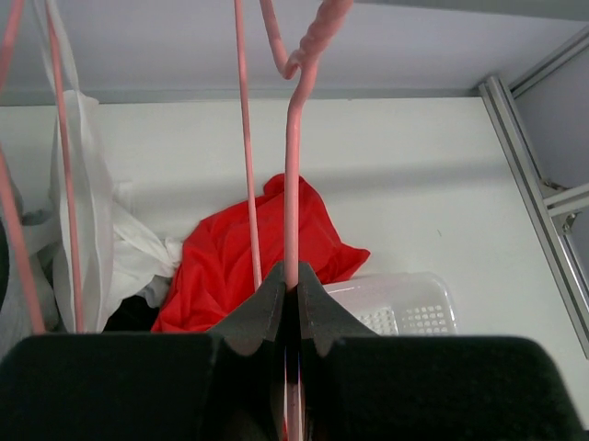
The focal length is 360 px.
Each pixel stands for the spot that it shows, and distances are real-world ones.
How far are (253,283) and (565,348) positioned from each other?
610mm

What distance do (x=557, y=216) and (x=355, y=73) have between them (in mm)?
484

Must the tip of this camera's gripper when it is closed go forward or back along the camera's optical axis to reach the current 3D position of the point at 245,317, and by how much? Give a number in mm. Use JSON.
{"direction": "back", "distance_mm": 63}

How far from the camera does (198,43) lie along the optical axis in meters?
0.530

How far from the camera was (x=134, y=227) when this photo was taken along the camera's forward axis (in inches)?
18.92

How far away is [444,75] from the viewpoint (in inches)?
29.59

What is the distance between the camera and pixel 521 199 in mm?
751

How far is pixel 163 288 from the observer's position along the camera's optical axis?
0.460 metres

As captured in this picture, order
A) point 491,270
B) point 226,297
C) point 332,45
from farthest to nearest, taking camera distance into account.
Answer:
point 491,270 → point 332,45 → point 226,297

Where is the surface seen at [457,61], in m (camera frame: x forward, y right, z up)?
(0.711, 0.320, 0.329)

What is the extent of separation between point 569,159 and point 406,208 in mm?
409

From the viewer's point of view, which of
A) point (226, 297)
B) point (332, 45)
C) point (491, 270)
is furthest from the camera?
point (491, 270)

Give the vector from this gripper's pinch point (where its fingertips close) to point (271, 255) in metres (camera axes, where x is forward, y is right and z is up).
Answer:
(0.374, -0.036, -0.026)

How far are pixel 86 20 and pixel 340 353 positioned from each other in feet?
1.865

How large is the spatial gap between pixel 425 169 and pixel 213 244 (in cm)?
43.8

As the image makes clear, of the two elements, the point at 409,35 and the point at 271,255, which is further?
the point at 409,35

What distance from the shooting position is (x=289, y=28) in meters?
0.539

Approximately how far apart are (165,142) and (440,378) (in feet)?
1.973

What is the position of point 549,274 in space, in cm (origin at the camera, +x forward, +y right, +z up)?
(71.5, 50.7, -9.6)

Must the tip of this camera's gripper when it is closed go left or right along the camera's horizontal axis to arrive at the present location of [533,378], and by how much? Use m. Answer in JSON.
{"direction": "right", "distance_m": 0.022}

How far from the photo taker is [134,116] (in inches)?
22.42

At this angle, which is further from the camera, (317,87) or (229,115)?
(317,87)

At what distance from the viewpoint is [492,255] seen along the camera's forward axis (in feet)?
2.262

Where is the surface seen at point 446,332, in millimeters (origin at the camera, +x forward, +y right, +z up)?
(516, 216, -153)

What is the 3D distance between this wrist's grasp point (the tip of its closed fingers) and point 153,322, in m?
0.364

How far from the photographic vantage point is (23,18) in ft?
1.428

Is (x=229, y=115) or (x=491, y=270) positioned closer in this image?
(x=229, y=115)
